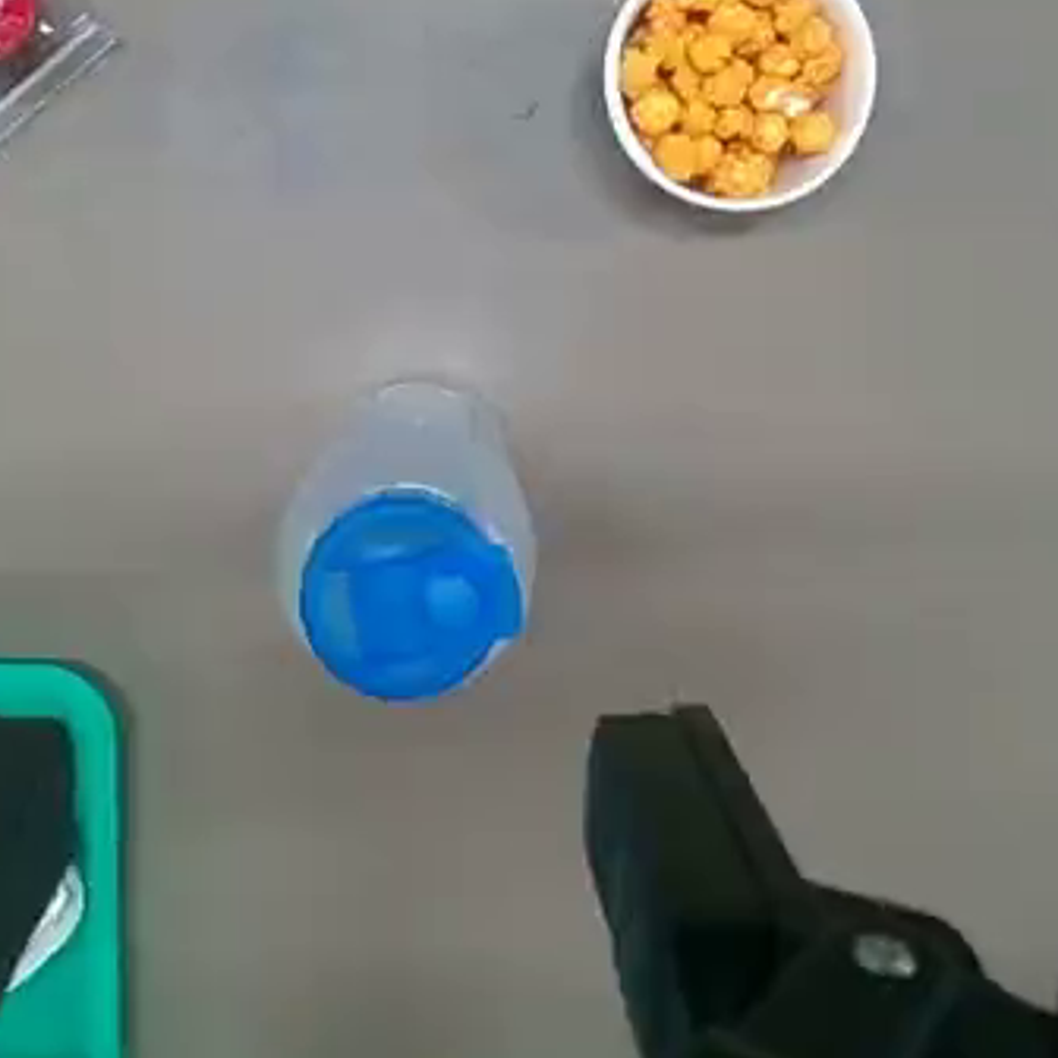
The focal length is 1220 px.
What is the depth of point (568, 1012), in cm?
62.7
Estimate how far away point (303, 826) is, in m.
0.622
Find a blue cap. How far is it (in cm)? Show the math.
Position in the image: (410, 596)
Edge pixels: (331, 671), (478, 524)
Size in pixels = √((478 - 331)² + (671 - 524)²) = 208 px
Actual size ≈ 6.3 cm
Distance = focal length × actual size / size in pixels = 1220 × 6.3 / 208 = 37.0 cm
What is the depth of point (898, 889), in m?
0.619
